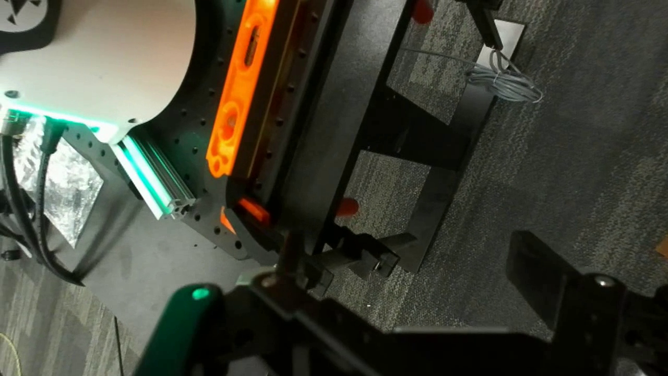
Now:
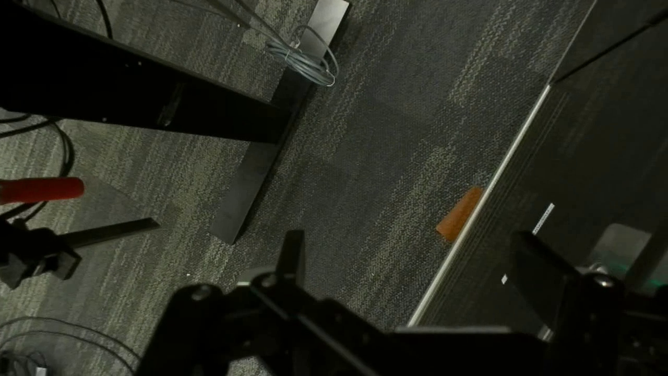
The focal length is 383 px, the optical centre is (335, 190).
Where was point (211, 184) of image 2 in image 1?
[386, 216]
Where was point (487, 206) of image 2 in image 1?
out of view
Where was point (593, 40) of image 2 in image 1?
out of view
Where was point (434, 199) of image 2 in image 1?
[648, 216]
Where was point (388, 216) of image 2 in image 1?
[589, 239]
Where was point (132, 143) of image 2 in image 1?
hidden
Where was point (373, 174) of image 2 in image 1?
[565, 193]
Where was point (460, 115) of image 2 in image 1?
out of view
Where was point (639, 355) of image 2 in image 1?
on the gripper
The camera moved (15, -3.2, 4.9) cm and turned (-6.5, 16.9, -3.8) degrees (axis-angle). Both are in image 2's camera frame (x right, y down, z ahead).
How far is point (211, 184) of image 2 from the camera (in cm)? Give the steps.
In image 1: (386, 216)
Lens distortion: small
With the camera's turn undone = (386, 216) rotated by (6.5, -16.9, 3.8) degrees = (272, 172)
Disparity in x = 272 - 211 = 61 px
Pixels from centre = 272 - 335 = -63 px
Depth = (focal length * move right - pixels from centre * move ahead) / disparity = (383 * 15 - (-63) * 4.9) / 61 = (5745 - (-308.7)) / 61 = 6053.7 / 61 = 99.2 cm
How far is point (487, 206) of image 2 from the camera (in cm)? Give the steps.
In image 1: out of view, so can't triangulate
Estimated depth ≈ 63.1 cm
